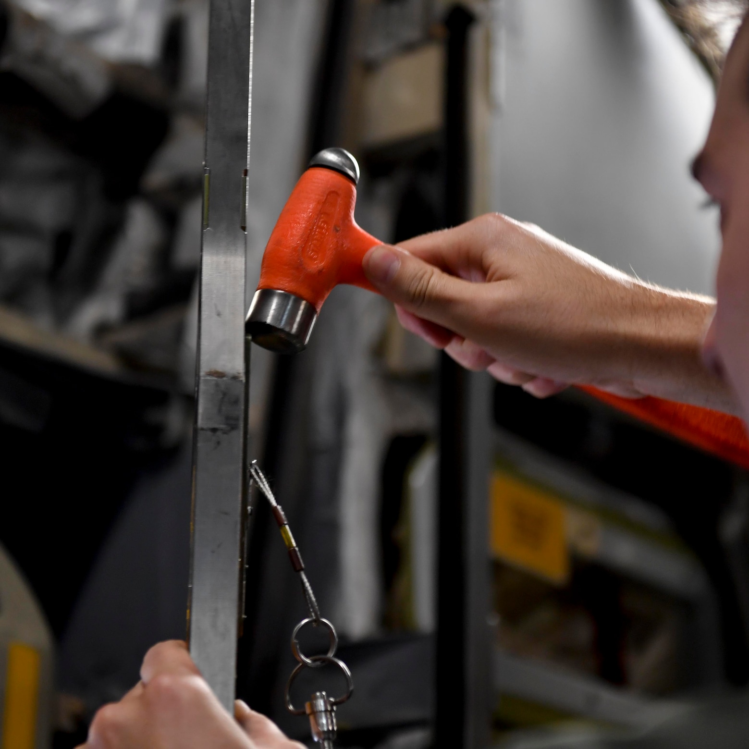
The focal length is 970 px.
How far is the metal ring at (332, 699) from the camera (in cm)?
67.2
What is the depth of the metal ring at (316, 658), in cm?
66.6
